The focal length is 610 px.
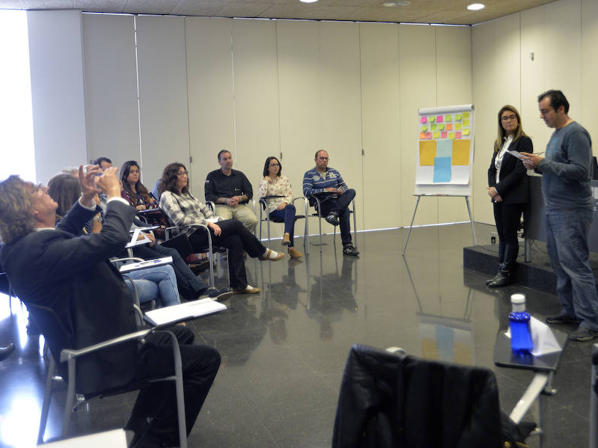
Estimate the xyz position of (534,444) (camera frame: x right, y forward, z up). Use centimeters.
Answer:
(102, 263, -96)

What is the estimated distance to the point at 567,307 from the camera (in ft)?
14.0

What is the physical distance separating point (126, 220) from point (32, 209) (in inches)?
13.9

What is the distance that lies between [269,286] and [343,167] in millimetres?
3764

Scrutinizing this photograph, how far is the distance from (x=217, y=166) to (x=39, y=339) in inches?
178

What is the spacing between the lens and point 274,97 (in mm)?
8729

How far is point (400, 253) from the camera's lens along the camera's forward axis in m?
7.31

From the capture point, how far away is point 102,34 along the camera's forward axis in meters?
7.88

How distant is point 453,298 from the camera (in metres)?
5.09

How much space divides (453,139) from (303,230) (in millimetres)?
2746

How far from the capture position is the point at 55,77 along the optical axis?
754cm

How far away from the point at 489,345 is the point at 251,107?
5636mm

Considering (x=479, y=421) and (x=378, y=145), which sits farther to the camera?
(x=378, y=145)

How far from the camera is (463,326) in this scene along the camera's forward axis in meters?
4.33

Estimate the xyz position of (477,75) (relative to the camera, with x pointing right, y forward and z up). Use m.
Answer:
(2.82, 9.55, 2.35)

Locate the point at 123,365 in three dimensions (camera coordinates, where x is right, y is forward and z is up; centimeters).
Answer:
(-69, 238, -56)

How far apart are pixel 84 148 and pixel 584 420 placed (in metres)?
6.57

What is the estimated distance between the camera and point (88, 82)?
7.86 m

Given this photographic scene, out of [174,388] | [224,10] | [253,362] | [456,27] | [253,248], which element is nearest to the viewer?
[174,388]

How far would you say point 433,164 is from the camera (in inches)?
290

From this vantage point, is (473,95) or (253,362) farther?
(473,95)

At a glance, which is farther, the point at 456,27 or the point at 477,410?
the point at 456,27

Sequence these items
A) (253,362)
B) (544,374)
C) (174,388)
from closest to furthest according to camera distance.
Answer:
(544,374) → (174,388) → (253,362)
